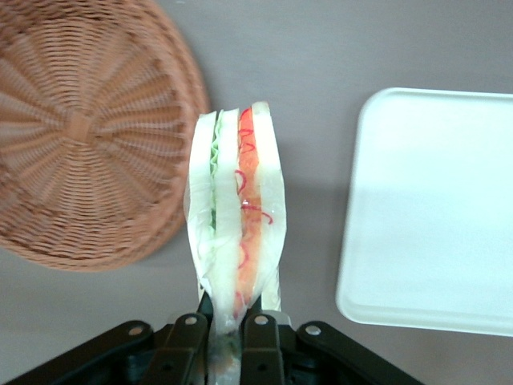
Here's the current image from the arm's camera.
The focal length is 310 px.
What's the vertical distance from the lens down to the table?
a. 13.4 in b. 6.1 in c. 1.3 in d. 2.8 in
a.
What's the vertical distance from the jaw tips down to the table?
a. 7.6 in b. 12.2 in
a.
